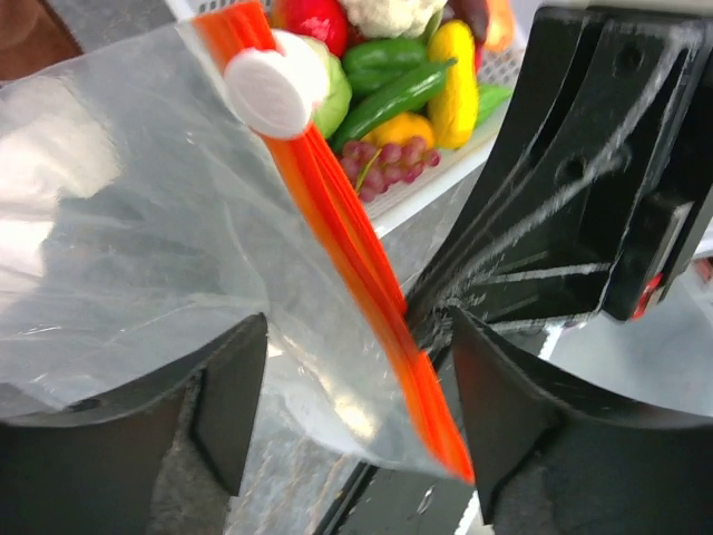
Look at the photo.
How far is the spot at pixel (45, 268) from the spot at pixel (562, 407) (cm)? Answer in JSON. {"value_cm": 34.9}
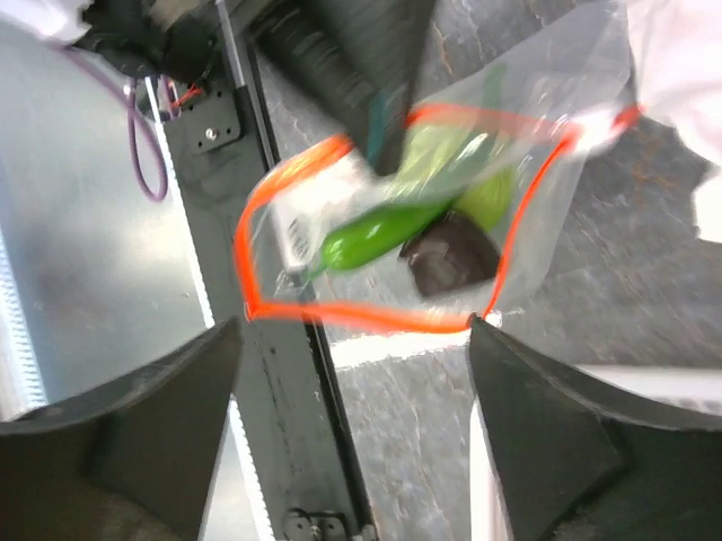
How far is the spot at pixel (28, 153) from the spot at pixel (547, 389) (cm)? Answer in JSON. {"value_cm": 72.6}
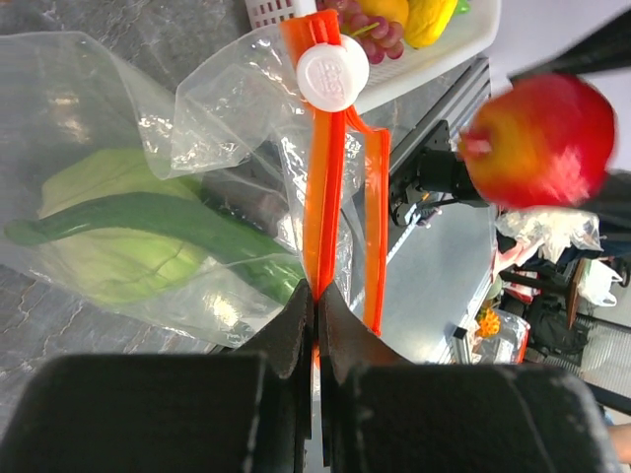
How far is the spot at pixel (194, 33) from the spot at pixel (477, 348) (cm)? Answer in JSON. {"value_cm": 136.7}
